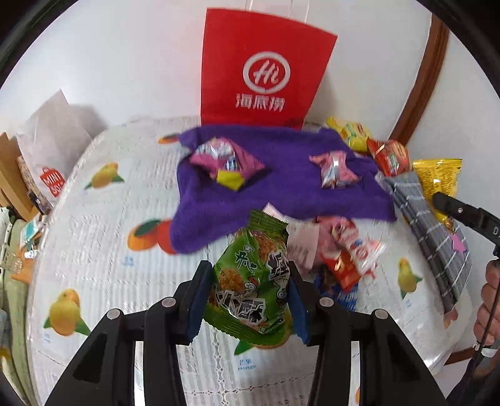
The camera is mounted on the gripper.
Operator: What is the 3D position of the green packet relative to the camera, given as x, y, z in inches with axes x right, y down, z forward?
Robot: [0.0, 1.8, 3.9]
